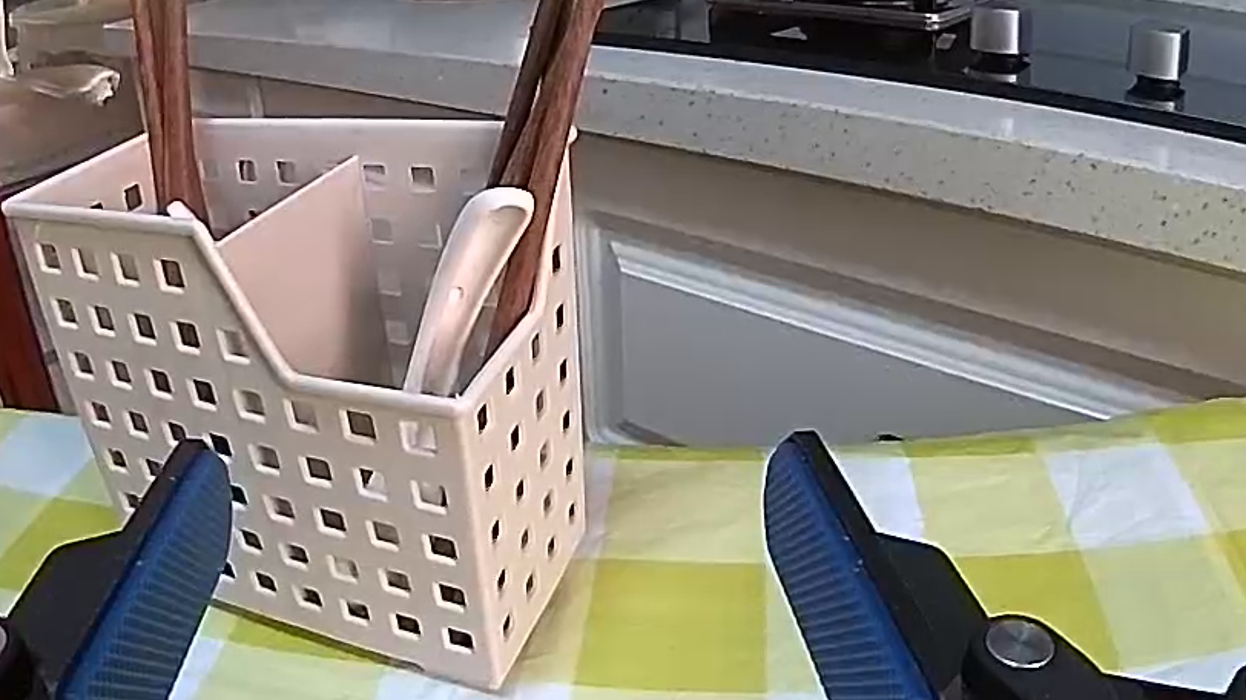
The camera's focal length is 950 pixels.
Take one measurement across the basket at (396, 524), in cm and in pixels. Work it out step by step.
True size ≈ 16.2 cm
Edges: (290, 120), (299, 628)
Size in pixels = √((299 − 290)² + (628 − 120)²) = 508 px
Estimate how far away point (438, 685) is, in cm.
25.7
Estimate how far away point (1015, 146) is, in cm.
38.8
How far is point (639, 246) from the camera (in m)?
0.636
